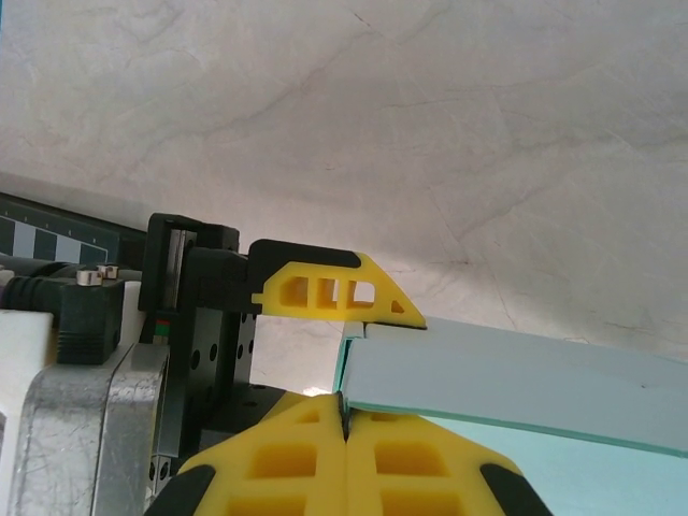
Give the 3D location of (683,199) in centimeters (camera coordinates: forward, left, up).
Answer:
(23.3, -19.1, 3.3)

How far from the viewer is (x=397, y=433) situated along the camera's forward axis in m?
0.071

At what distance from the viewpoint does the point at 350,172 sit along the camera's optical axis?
0.322 m

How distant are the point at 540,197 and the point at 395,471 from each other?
23.8 centimetres

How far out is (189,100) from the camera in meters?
0.395

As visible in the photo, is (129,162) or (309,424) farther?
(129,162)

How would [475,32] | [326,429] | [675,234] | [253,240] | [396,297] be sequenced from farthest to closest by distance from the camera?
[253,240], [475,32], [675,234], [396,297], [326,429]

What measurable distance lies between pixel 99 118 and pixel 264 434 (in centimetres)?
49.1

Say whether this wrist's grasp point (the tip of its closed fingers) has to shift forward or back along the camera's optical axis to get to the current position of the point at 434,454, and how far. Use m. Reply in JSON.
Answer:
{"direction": "back", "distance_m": 0.024}

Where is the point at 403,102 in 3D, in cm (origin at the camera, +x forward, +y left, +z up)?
(30.3, -4.6, 11.3)

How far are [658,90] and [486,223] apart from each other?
0.385ft

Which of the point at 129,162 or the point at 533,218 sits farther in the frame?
the point at 129,162

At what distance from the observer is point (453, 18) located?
287 millimetres

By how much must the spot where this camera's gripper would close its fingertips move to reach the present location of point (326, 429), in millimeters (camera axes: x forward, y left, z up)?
(-19, 4, 5)

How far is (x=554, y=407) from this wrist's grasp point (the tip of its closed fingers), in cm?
4.7

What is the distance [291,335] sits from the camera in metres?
0.348

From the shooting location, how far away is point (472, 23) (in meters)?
0.281

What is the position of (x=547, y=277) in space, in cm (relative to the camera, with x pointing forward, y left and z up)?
(26.4, -13.1, -1.2)

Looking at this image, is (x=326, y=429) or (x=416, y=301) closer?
(x=326, y=429)

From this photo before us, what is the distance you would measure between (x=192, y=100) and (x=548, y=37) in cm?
29.8

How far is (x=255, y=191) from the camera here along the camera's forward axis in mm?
363

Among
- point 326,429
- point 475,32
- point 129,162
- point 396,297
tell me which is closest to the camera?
point 326,429

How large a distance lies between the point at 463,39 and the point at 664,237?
0.575 feet

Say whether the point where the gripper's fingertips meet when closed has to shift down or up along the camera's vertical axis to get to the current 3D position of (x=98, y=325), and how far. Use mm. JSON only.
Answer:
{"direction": "up", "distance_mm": 22}

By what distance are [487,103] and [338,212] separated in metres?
0.129

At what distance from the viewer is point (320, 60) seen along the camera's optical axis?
13.09 inches

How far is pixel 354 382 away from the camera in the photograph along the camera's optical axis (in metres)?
0.089
